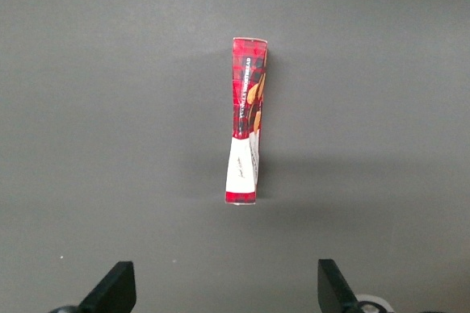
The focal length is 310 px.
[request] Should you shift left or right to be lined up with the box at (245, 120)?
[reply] The box at (245, 120)? right.
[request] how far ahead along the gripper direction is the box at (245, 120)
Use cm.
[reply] Looks like 23.8 cm.
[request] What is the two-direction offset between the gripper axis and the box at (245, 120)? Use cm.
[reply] Move 1.1 cm right and 6.6 cm up.
